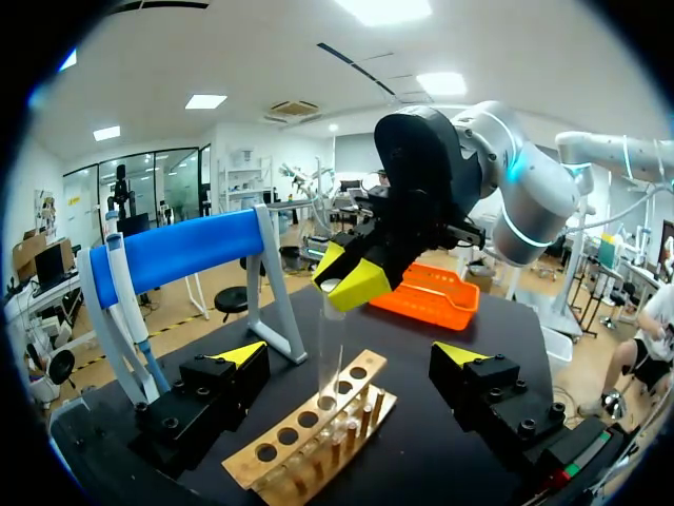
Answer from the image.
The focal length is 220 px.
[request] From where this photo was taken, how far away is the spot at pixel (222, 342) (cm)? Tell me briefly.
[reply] The camera sees the spot at pixel (222, 342) at a depth of 40 centimeters.
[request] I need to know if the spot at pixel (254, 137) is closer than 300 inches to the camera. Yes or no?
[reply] Yes
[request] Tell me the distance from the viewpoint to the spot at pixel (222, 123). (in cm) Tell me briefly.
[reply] From the lens, the spot at pixel (222, 123) is about 347 centimeters away.
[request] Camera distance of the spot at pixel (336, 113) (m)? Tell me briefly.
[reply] The spot at pixel (336, 113) is at a depth of 3.75 meters.
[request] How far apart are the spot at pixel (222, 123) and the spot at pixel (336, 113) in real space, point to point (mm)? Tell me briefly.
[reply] Between the spot at pixel (222, 123) and the spot at pixel (336, 113), the distance is 2409 millimeters.
